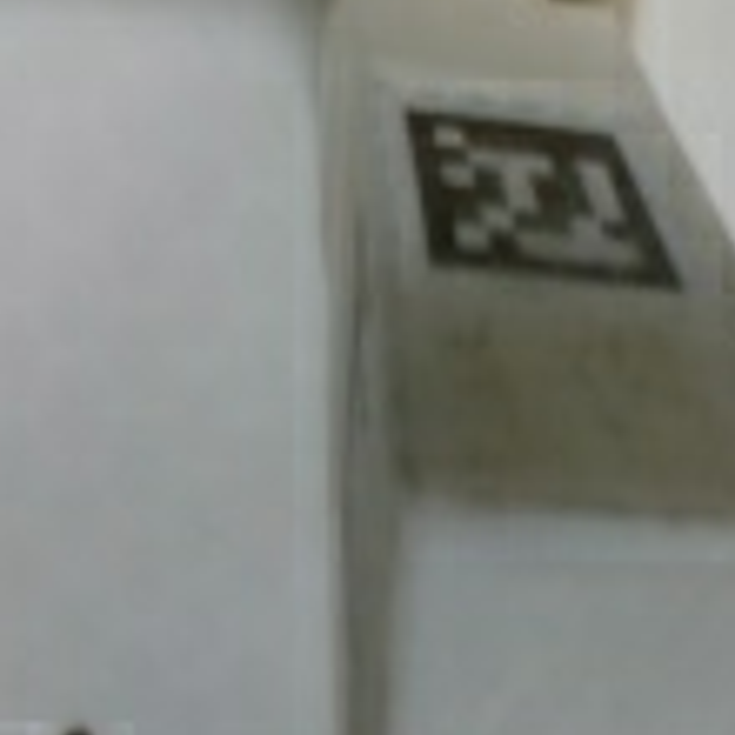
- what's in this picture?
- a close-up of pale, flat surfaces with a dark gap between them, and a black and white square marker on a greyish surface at the upper right.
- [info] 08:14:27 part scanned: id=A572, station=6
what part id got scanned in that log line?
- it's A572
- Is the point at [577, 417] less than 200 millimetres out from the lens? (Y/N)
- Y.
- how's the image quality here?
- it's quite blurry and low-res.
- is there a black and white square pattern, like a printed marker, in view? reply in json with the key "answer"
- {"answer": "yes"}
